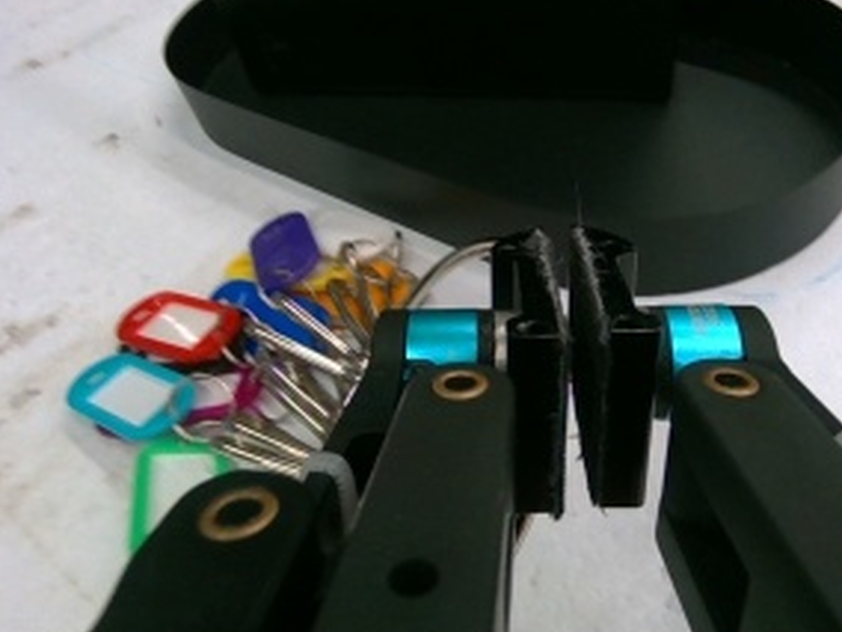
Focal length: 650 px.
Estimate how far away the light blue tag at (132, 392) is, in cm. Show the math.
True size ≈ 2.2 cm
Edges: (112, 434), (148, 362)
Size in the image = sqrt((148 - 112)^2 + (434 - 362)^2) = 80 px
Depth = focal length * true size / size in the image = 650 * 2.2 / 80 = 17.9 cm
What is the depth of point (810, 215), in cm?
18.1
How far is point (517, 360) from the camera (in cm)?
8.6
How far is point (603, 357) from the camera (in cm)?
8.7
